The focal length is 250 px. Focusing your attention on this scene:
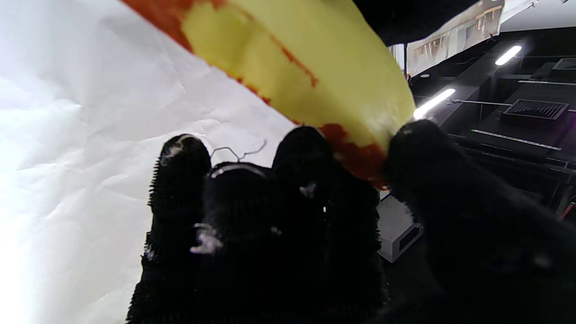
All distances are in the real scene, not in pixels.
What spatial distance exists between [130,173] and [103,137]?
11.7 centimetres

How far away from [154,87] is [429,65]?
2.758m

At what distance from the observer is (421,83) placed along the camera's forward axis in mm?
4448

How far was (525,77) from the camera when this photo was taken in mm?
3936

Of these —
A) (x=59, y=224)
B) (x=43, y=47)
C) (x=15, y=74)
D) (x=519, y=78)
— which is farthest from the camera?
(x=519, y=78)

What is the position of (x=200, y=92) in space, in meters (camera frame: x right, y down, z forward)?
(-0.239, -0.212, 0.727)

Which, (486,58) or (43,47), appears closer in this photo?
(43,47)

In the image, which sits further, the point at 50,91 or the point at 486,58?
the point at 486,58

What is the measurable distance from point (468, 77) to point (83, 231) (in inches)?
208.31

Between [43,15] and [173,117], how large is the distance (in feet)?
1.136

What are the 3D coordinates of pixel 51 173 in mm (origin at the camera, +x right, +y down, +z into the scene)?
(-563, 22, 595)

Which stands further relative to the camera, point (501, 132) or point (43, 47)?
point (501, 132)

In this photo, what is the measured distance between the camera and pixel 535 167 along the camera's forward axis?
9.098 ft

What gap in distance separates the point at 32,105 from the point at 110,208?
29.7 centimetres

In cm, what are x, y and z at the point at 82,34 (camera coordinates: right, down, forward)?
(-49.3, -32.2, 59.9)

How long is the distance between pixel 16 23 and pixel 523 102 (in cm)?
529.2

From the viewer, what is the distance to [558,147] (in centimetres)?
286.0

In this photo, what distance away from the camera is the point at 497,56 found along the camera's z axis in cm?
400.5

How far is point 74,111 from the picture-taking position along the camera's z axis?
615mm

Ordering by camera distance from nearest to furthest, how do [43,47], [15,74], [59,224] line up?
[15,74], [43,47], [59,224]

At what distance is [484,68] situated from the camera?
13.206 feet

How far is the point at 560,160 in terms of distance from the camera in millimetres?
2722

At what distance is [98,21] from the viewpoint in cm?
61.4
